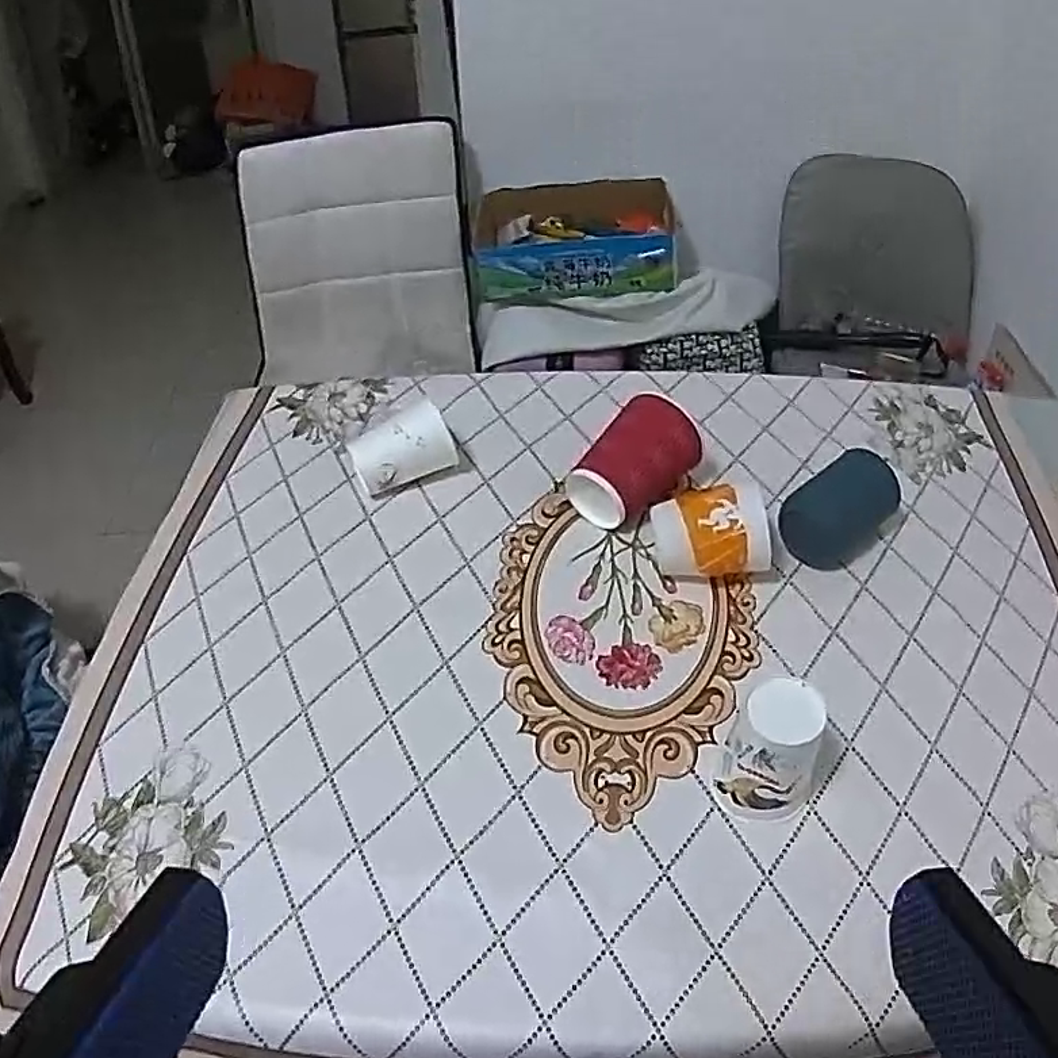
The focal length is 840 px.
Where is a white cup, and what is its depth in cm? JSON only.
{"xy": [409, 443], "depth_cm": 74.3}
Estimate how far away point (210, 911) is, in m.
0.102
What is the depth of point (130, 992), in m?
0.079
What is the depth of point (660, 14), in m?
1.150
